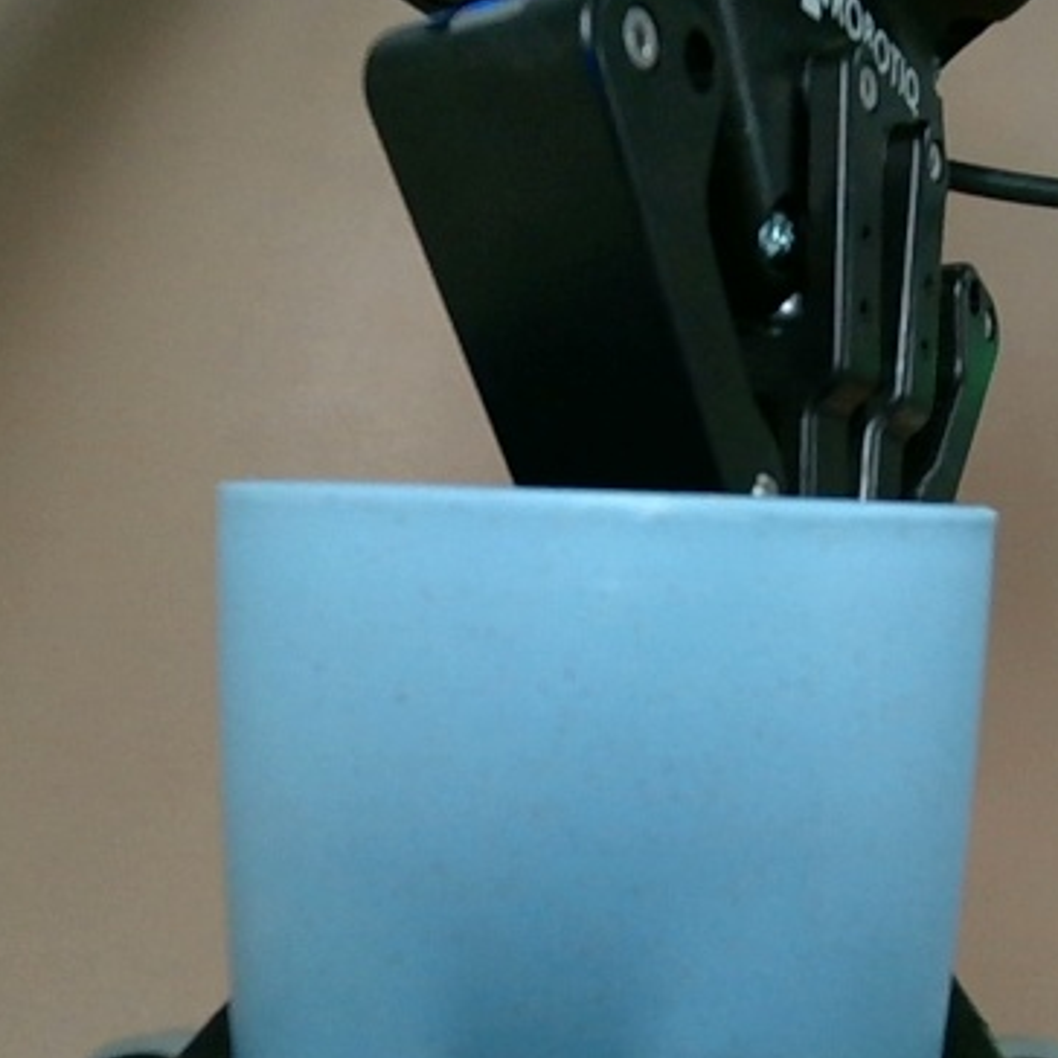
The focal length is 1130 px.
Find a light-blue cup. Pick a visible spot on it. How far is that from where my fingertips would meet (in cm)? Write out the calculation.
Where the fingertips would meet: at (618, 950), depth ~ 16.4 cm
Light-blue cup: at (600, 771), depth ~ 8.8 cm
Forward = object depth - fingertip depth = 8.8 - 16.4 = -7.6 cm
Right of the fingertips ~ 0.3 cm
Down from the fingertips ~ -4.3 cm
Total distance = sqrt(forward**2 + right**2 + down**2) = sqrt((-7.6)**2 + 0.3**2 + (-4.3)**2) = 8.7 cm
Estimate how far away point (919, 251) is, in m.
0.172
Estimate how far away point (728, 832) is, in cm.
9.1
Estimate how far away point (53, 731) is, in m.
0.471
